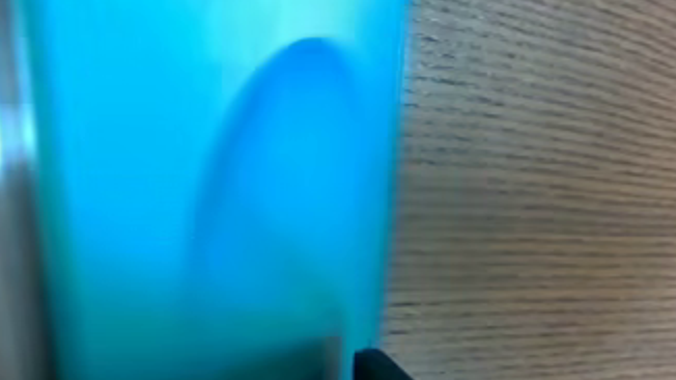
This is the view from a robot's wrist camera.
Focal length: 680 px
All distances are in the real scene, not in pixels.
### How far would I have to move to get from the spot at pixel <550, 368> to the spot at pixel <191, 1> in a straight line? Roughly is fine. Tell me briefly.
They're about 13 cm apart.

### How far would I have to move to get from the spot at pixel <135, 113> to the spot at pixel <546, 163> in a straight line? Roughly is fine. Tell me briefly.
They're about 9 cm apart.

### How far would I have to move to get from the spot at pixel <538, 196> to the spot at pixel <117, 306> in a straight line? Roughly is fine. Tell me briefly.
They're about 9 cm apart.

